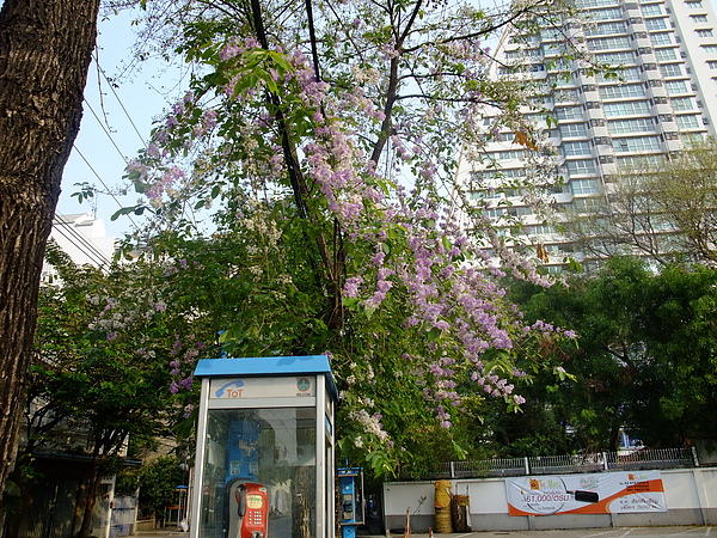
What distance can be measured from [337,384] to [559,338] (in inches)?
99.0

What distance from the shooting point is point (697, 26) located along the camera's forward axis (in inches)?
2381

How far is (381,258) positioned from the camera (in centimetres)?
548

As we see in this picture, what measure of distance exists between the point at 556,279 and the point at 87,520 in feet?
50.1

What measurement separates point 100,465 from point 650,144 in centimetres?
5559

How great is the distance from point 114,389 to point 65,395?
194 centimetres

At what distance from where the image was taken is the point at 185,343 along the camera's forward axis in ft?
24.2

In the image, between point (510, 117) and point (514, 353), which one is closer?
point (514, 353)

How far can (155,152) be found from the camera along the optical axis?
18.4ft

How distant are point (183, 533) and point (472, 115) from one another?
25308 mm

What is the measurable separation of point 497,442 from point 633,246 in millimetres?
10258

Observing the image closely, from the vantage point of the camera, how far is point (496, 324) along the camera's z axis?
6023 mm

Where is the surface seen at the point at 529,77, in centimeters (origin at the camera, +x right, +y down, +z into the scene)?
(219, -245, 746)

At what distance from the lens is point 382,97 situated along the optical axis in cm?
733

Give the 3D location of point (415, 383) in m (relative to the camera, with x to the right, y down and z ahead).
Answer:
(0.75, 1.51, 7.75)

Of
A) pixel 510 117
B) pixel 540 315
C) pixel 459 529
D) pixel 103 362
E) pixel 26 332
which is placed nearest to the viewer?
pixel 26 332

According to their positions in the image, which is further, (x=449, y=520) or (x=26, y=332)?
(x=449, y=520)

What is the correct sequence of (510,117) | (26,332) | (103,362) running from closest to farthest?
(26,332) < (510,117) < (103,362)

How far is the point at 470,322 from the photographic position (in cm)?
595

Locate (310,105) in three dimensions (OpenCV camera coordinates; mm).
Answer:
(-427, -1438, 5145)

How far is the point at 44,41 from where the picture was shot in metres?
2.43

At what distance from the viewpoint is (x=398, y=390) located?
7.38 meters
